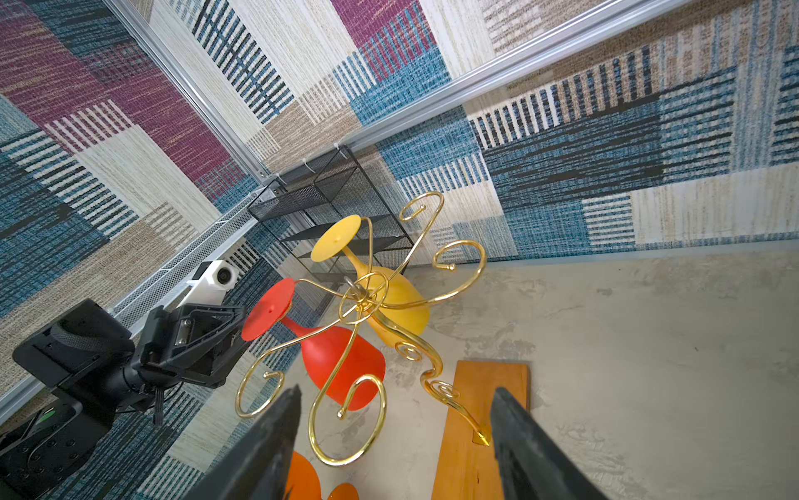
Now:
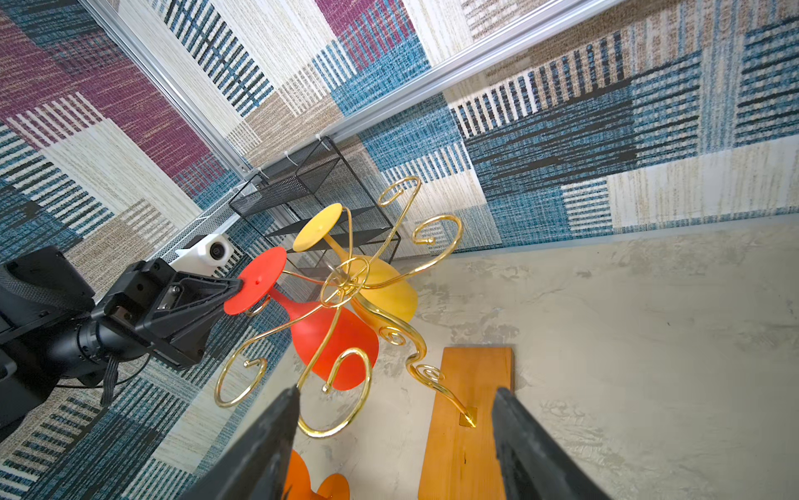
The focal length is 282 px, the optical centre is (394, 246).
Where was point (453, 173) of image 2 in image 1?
[470, 183]
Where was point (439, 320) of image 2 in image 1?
[453, 331]
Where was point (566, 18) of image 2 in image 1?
[594, 34]
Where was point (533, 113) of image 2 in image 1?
[555, 126]
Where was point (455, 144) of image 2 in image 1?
[472, 155]
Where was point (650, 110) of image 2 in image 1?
[679, 126]
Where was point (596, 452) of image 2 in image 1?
[617, 481]
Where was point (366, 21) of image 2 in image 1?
[388, 33]
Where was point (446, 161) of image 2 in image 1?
[463, 172]
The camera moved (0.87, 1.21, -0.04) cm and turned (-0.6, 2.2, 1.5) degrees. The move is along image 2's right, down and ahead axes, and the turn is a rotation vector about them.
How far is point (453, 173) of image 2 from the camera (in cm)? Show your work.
Match in image 1: (470, 183)
Lens distortion: small
Without the rotation = (470, 183) rotated by (0.6, -2.2, -1.5) degrees = (457, 179)
Disparity in y = 179 - 173 = 6 px, too small to triangulate
Depth ≈ 60.2 cm
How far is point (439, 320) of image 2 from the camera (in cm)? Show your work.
Match in image 1: (453, 331)
Lens distortion: small
Without the rotation = (453, 331) rotated by (0.6, -2.2, -1.5) degrees = (444, 326)
Disparity in y = 326 - 320 = 6 px, too small to triangulate
Depth ≈ 59.9 cm
